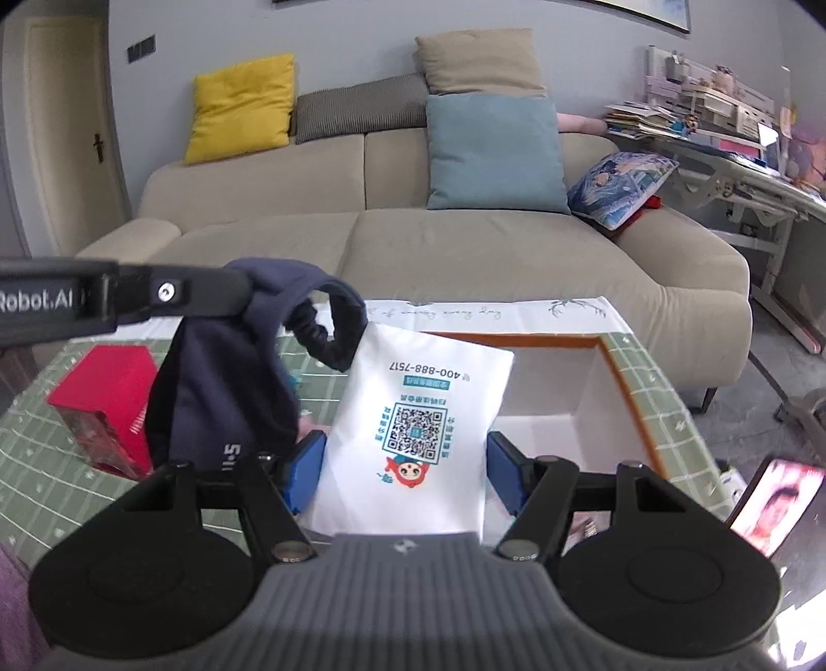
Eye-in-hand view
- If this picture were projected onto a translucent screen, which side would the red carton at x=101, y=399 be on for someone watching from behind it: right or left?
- Right
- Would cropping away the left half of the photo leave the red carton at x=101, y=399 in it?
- No
